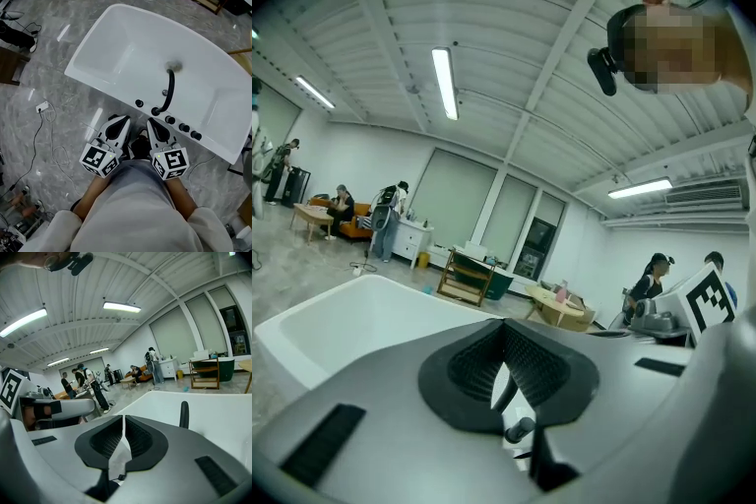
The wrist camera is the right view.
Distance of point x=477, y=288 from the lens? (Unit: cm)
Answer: 242.9 cm
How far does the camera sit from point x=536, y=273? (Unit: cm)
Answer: 356.8 cm
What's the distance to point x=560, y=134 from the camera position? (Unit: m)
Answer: 1.797 m
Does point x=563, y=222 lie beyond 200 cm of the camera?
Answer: Yep
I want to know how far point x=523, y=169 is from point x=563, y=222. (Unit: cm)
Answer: 154.6 cm
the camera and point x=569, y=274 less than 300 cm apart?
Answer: Nope
